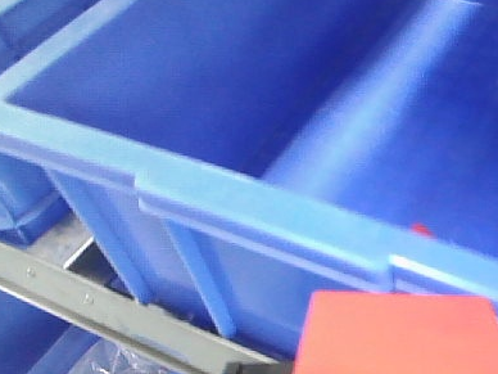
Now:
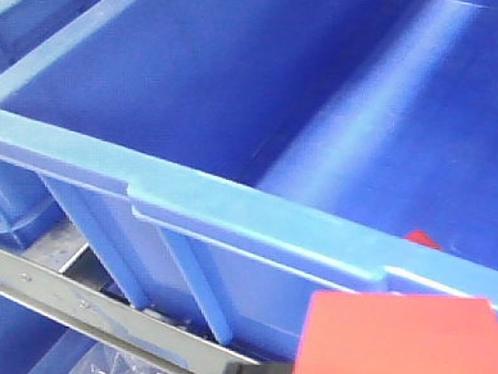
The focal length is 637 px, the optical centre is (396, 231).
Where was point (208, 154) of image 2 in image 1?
[210, 151]
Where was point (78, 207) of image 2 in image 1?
[84, 201]
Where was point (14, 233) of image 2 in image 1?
[19, 228]
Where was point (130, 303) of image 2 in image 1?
[133, 298]
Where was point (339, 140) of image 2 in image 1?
[340, 137]
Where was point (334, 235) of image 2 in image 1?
[337, 227]
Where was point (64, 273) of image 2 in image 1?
[68, 268]
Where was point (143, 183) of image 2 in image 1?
[149, 175]
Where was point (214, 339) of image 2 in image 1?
[218, 334]
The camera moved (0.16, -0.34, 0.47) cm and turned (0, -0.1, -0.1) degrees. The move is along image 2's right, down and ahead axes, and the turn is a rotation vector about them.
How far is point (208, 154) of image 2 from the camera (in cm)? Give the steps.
Match in image 1: (210, 151)
Lens distortion: small
Without the rotation = (210, 151) rotated by (0, 0.1, 0.1) degrees = (211, 151)
Disparity in x = 211 − 208 = 3 px, too small to triangulate
Estimated depth ≈ 47.1 cm
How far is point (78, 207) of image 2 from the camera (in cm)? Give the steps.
Match in image 1: (84, 201)
Lens distortion: small
Without the rotation = (84, 201) rotated by (0, 0.1, 0.1) degrees = (85, 200)
Disparity in x = 85 − 78 = 7 px, too small to triangulate
Estimated depth ≈ 34.1 cm
